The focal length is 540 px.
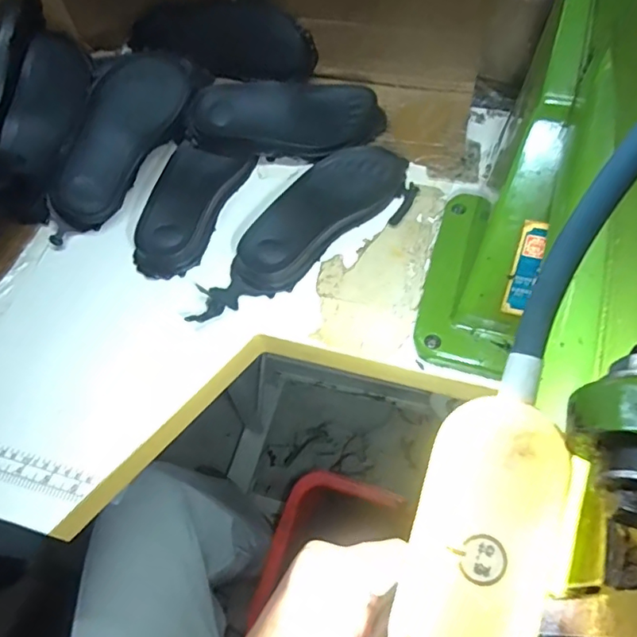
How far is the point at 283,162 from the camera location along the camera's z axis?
0.589m

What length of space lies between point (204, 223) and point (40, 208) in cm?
17.8

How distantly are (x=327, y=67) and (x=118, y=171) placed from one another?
272 mm

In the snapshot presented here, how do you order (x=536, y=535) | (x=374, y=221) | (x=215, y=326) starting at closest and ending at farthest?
(x=536, y=535) → (x=215, y=326) → (x=374, y=221)

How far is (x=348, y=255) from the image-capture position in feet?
1.716

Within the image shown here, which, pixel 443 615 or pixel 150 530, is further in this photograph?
pixel 150 530

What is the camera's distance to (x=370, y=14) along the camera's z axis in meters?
0.602

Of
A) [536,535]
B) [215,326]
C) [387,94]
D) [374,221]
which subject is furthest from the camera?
[387,94]

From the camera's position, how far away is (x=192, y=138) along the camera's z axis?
59.3 centimetres

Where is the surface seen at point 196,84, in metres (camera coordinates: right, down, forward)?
(-0.137, -0.262, 0.602)

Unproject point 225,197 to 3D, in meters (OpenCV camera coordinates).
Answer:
(-0.098, -0.128, 0.567)

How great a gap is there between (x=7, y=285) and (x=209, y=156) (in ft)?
0.804

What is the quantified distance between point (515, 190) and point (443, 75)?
12.09 inches

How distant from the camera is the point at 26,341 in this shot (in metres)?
0.499

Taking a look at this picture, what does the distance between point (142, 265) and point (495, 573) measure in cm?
47.0

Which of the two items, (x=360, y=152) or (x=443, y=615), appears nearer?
(x=443, y=615)

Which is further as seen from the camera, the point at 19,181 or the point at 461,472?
the point at 19,181

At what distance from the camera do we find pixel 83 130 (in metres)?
0.546

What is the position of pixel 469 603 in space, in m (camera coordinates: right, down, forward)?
(0.036, 0.068, 0.128)

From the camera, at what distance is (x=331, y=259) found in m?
0.523

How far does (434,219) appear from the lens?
54.2 centimetres

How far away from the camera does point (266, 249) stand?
0.509 m

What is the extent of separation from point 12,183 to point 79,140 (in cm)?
7.8
